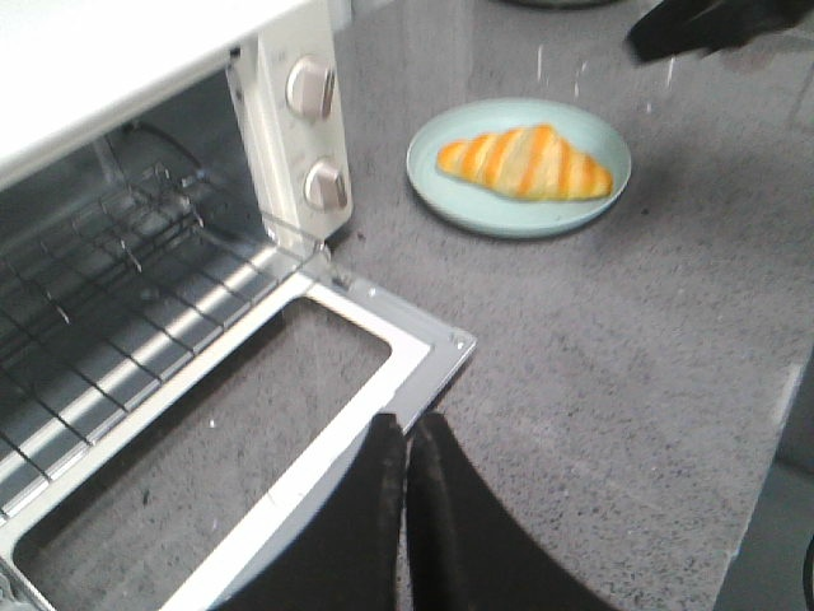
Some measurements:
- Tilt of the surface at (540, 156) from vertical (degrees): 58°
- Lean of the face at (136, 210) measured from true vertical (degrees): 75°
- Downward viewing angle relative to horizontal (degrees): 47°
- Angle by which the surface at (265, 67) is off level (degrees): 88°
